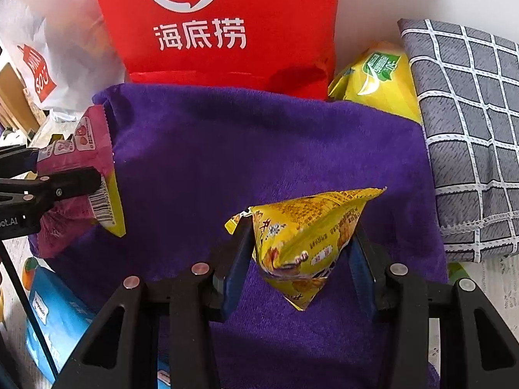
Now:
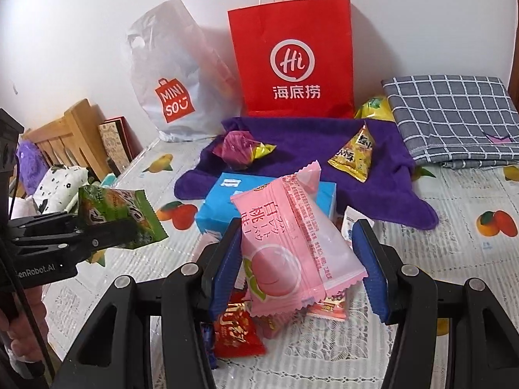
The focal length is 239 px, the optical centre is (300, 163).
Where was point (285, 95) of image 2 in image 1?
[178, 43]
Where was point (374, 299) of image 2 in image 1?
on the gripper
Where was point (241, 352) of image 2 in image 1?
out of view
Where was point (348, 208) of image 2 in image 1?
out of view
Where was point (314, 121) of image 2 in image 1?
[236, 99]
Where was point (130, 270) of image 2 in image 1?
out of view
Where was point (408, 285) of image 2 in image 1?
on the gripper
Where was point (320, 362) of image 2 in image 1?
out of view
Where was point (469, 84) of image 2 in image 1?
out of view
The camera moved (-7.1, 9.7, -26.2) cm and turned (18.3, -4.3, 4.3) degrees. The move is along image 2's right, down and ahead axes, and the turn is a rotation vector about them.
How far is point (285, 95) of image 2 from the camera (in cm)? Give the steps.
Same point in image 1: (178, 43)
Lens distortion: too large to triangulate
Depth by eye: about 46.5 cm
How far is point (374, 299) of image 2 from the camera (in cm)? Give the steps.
Same point in image 1: it moves with the camera, so can't triangulate
Depth by eye: about 7.6 cm
